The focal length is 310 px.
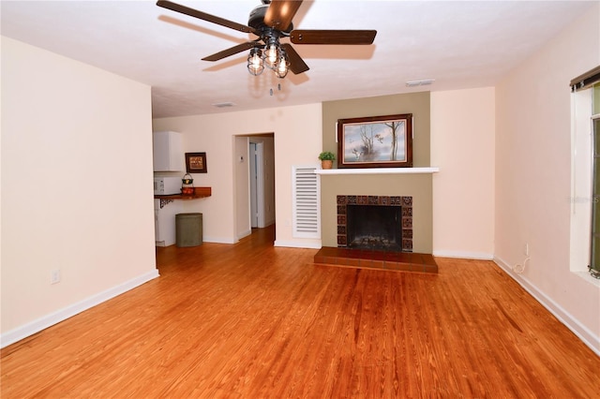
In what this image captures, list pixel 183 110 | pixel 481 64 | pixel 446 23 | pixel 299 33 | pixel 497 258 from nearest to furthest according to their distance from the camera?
pixel 299 33
pixel 446 23
pixel 481 64
pixel 497 258
pixel 183 110

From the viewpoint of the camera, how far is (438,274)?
382 cm

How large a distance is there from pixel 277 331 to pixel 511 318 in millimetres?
2009

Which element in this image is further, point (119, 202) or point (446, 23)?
point (119, 202)

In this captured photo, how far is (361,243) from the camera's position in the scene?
16.1 ft

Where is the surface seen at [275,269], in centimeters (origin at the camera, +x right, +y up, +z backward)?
(-34, -94, -416)

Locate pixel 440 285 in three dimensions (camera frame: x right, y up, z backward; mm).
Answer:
(1581, -968, -3469)

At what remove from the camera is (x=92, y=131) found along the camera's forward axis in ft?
10.3

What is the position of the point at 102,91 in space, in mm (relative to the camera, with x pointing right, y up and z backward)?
(-2075, 1138, -3232)

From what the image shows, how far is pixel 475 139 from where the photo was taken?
437 cm

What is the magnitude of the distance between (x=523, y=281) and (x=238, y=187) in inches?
180

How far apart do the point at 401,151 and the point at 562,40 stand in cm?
216

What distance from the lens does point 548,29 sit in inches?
99.8

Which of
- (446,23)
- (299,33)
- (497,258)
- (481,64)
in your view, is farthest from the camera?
(497,258)

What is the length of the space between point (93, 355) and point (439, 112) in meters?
4.82

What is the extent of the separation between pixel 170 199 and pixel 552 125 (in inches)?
211

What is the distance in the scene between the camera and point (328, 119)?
4910mm

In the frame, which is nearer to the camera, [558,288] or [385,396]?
[385,396]

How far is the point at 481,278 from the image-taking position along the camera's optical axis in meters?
3.64

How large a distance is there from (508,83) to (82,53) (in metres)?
4.64

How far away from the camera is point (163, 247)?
556cm

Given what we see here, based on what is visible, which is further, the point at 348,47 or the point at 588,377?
the point at 348,47

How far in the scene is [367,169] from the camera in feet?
15.1
